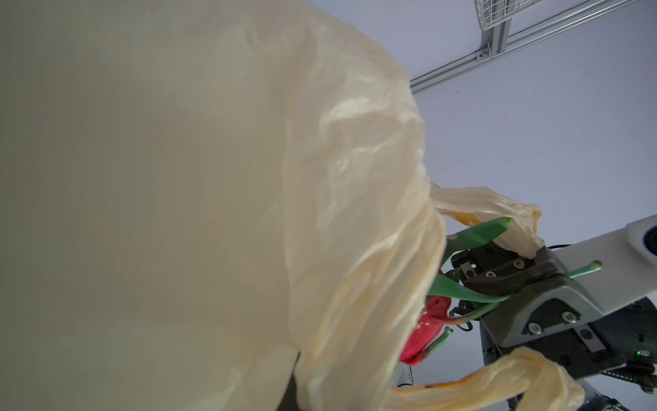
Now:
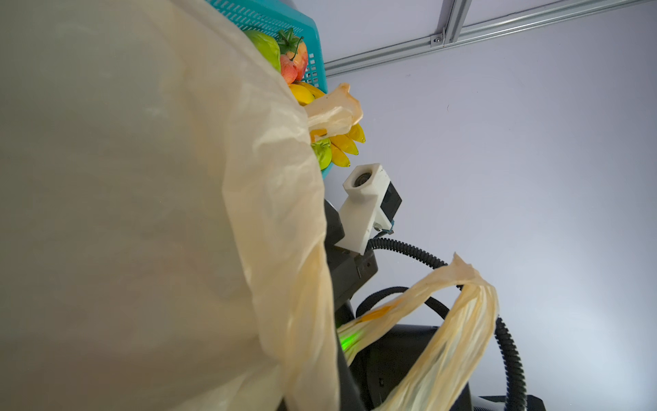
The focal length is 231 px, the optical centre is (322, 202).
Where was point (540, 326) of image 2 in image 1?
out of view
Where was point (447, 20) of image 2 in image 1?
[491, 34]
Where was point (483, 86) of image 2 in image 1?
[543, 87]
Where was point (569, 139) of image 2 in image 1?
out of view
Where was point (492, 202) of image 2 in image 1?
[577, 206]
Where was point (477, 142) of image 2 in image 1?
[545, 144]
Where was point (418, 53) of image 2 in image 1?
[464, 70]
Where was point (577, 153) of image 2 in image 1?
out of view
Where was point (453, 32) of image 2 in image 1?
[500, 43]
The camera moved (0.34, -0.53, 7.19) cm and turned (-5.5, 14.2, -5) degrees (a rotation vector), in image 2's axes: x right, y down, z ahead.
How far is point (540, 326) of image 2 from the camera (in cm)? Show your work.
In image 1: out of view, so can't triangulate
Depth ≈ 60.7 cm
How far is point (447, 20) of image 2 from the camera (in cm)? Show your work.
In image 1: (491, 34)
Lens distortion: small, but non-square pixels can throw off triangulation
Depth ≈ 53.9 cm
